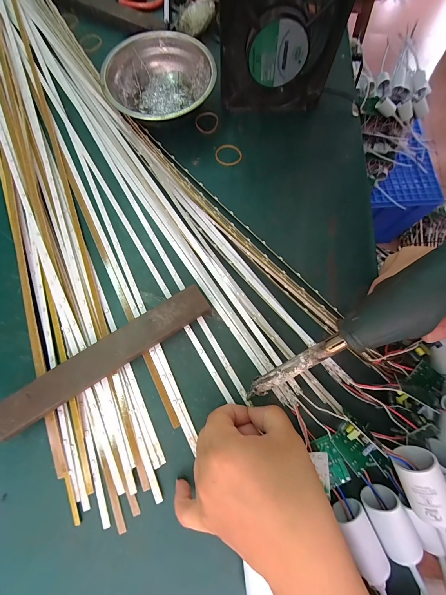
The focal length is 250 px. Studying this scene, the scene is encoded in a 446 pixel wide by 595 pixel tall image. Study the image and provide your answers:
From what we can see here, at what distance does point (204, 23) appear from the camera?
1.112 ft

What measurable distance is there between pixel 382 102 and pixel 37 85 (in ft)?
2.430

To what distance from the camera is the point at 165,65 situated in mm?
320

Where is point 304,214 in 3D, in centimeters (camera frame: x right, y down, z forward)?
(9.5, -9.8, 29.7)

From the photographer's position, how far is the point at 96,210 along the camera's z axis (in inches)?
11.30

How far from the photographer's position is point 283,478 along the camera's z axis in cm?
15.7

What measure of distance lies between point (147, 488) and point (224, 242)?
0.783 feet

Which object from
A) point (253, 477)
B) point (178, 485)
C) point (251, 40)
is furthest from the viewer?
point (251, 40)

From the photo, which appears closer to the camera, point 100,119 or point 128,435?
point 128,435

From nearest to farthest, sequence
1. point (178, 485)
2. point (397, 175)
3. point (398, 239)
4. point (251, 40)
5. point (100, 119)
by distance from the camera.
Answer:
point (178, 485)
point (251, 40)
point (100, 119)
point (397, 175)
point (398, 239)

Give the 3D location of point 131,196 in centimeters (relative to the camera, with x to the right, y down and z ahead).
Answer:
(-10.5, -11.5, 28.9)

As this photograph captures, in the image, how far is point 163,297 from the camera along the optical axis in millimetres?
263

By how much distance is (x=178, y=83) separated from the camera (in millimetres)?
328

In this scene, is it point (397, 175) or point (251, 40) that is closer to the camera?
point (251, 40)

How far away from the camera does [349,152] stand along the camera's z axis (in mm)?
312

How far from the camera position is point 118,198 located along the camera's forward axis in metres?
0.290

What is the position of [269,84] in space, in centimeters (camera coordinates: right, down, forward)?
(5.3, -24.5, 29.1)

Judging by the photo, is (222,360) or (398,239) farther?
(398,239)

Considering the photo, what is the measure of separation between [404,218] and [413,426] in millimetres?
942

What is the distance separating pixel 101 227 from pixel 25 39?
0.984 feet

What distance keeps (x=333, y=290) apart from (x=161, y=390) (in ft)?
0.650

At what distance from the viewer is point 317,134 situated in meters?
0.322

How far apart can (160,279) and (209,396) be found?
0.128 m
